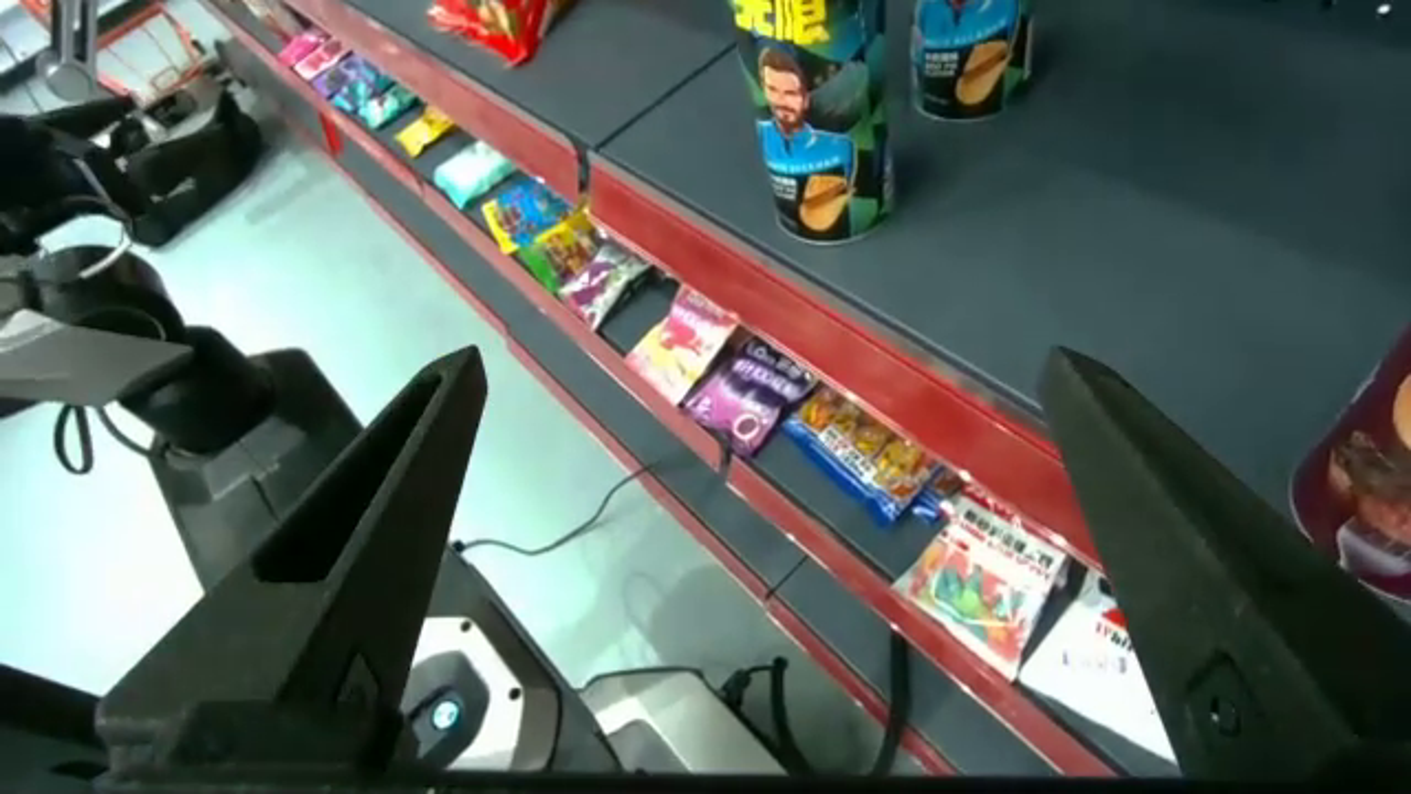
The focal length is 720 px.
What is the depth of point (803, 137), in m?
0.324
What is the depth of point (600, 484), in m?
1.461
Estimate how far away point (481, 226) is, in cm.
113.9
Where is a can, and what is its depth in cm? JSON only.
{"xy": [810, 40], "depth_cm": 28.1}
